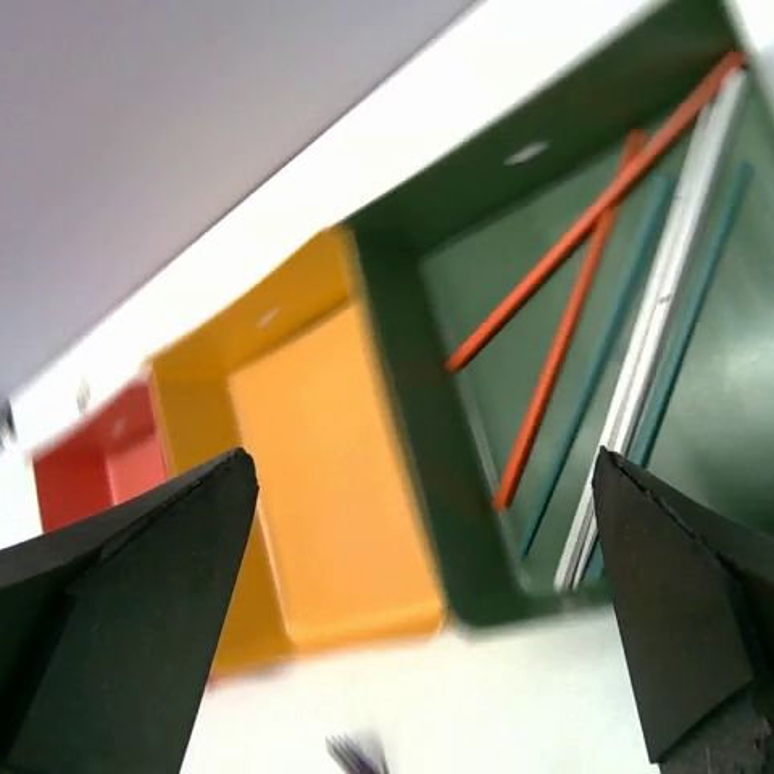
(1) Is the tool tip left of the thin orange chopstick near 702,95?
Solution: Yes.
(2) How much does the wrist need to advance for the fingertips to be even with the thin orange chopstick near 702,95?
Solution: 7.2 inches.
